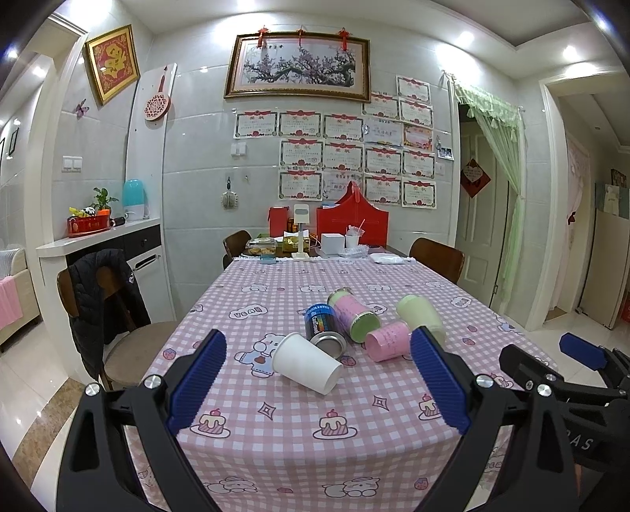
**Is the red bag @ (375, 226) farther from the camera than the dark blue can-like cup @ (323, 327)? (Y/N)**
Y.

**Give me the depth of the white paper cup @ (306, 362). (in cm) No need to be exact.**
Approx. 32 cm.

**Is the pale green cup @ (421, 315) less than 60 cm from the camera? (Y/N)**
Y.

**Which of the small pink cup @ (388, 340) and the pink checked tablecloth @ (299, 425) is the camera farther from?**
The small pink cup.

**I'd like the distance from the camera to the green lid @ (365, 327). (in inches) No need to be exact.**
Approx. 17 in.

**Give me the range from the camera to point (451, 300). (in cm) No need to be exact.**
Approx. 65 cm.

